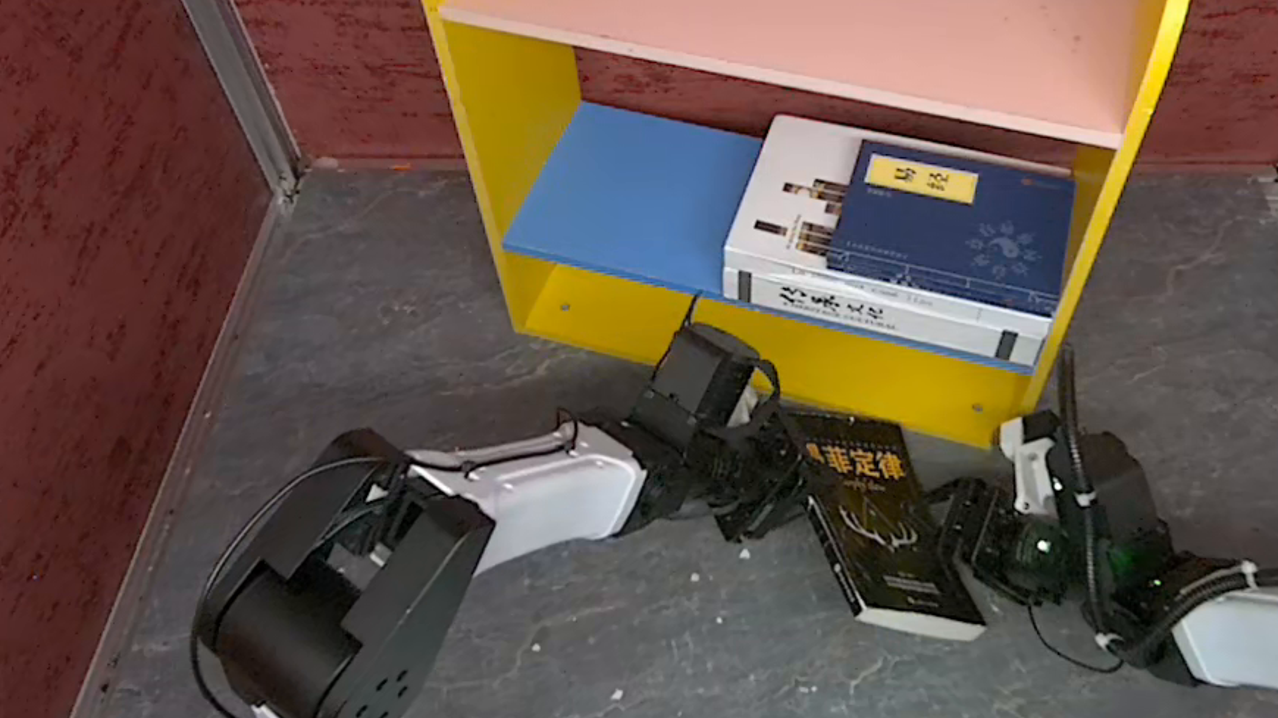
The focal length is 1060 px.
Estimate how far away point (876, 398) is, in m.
1.034
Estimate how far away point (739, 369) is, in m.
0.769
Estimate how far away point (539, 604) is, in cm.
91.1
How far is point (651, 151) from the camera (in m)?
1.082
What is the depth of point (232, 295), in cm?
118.3
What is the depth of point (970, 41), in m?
0.764
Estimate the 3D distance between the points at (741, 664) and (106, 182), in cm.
69.6
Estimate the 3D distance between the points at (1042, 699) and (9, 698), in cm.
80.4
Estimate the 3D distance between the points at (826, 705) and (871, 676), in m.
0.045
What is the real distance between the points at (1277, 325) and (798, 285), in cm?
55.6
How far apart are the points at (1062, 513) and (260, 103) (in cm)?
95.2
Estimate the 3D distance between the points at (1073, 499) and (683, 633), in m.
0.351
